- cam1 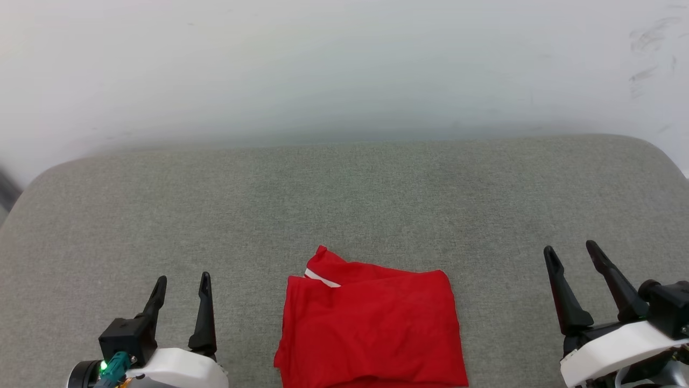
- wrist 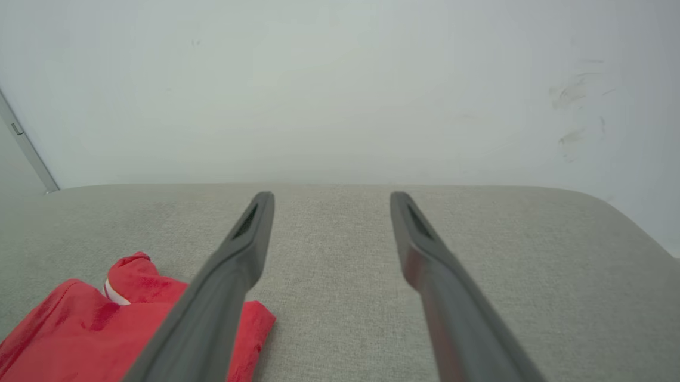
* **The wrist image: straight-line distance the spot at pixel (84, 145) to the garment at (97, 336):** 80.0 centimetres
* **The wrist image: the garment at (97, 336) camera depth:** 24.2 centimetres
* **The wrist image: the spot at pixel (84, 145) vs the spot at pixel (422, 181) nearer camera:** The spot at pixel (422, 181)
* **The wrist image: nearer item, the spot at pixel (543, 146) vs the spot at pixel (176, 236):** The spot at pixel (176, 236)
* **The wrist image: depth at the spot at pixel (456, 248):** 34.5 centimetres
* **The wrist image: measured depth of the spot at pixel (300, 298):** 29.5 centimetres
